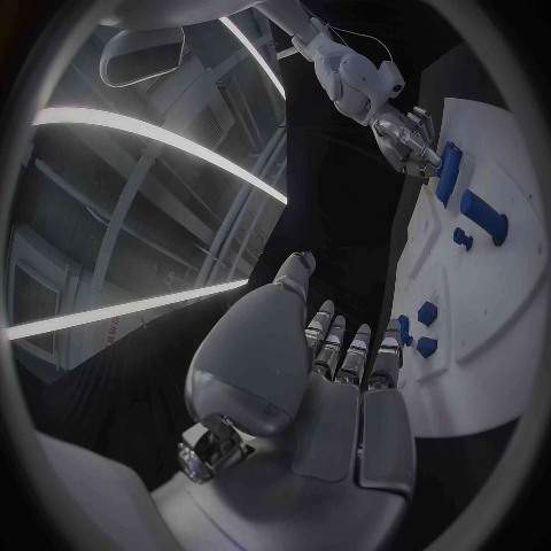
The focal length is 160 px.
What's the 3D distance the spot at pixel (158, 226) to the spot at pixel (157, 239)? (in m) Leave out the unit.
0.15

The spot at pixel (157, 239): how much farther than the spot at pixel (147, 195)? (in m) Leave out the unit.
0.30

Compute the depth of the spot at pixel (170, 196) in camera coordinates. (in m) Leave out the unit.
1.81

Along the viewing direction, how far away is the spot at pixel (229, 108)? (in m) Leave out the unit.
2.06

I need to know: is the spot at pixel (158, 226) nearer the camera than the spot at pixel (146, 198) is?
no

